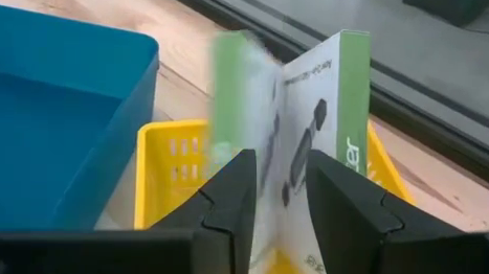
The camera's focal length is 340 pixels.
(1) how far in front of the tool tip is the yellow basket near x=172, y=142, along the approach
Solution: 10.0 centimetres
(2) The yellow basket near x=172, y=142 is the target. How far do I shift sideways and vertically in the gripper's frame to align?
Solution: left 6.0 centimetres, down 4.4 centimetres
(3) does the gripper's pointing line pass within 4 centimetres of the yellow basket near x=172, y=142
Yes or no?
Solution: no
